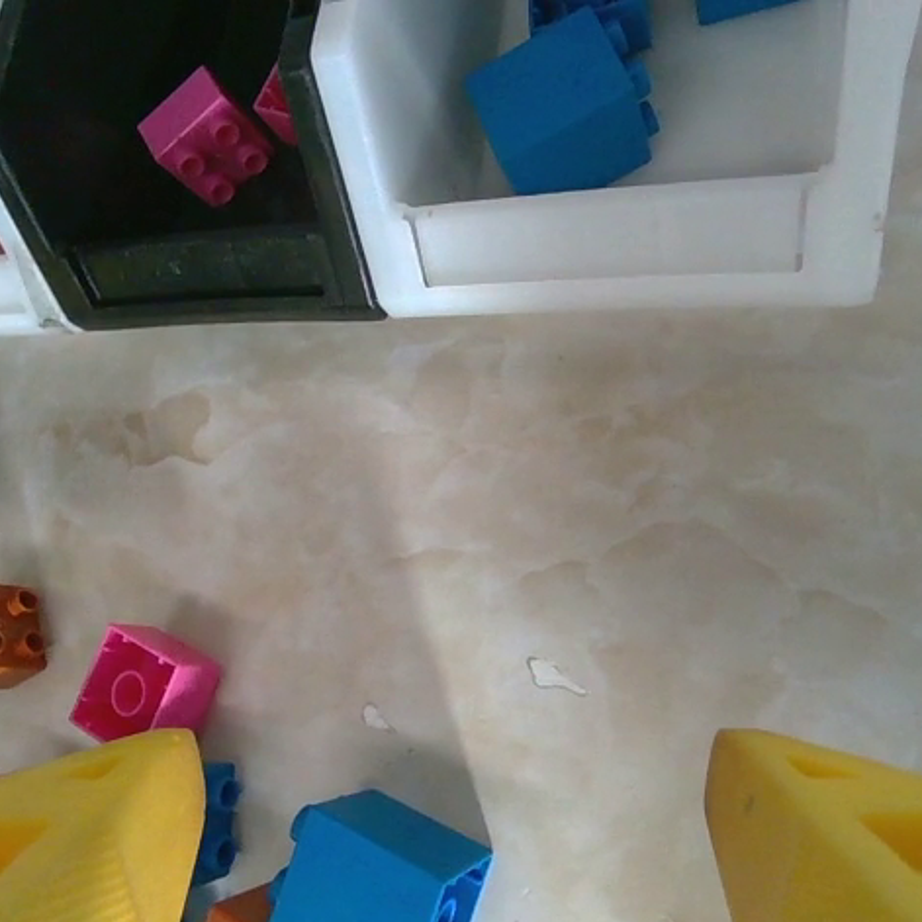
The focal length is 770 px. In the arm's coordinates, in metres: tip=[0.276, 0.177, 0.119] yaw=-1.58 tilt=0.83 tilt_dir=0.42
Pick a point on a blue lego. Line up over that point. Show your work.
Blue lego: at (564, 116)
Spot straight below the gripper: (634, 733)
Offset right in the picture ≈ 0.001 m
Offset up in the picture ≈ 0.153 m
Picture right, in the arm's axes = (cos(yaw), sin(yaw)) = (cos(-1.58), sin(-1.58)) = (-0.009, -1.000)
Picture up, in the arm's axes = (-sin(yaw), cos(yaw)) = (1.000, -0.009)
Move = offset right × picture right + offset up × picture up = 0.001 × (-0.009, -1.000) + 0.153 × (1.000, -0.009) = (0.153, -0.002) m
Target = tip + move = (0.276, 0.177) + (0.153, -0.002) = (0.429, 0.175) m
Distance to move = √(0.153² + (-0.002)²) = 0.153 m
Already lined up (within 0.02 m)? 0.153 ≥ 0.02, so no
